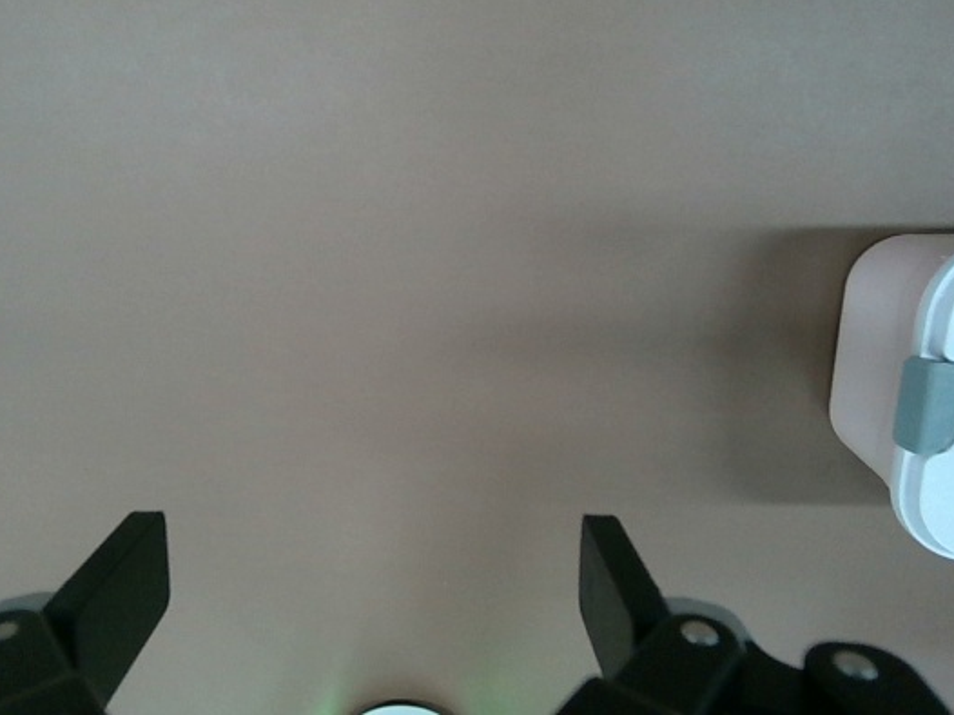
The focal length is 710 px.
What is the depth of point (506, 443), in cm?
64.1
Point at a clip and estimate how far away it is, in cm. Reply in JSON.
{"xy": [924, 403], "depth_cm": 45.9}
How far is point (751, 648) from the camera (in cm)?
10.7
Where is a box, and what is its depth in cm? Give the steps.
Location: (873, 372)
Endpoints: (910, 235), (910, 532)
Size in pixels = 532 - 235 = 297 px
Real size: about 22.3 cm
Depth = focal length * real size / size in pixels = 710 * 22.3 / 297 = 53.3 cm
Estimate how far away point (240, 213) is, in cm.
60.0
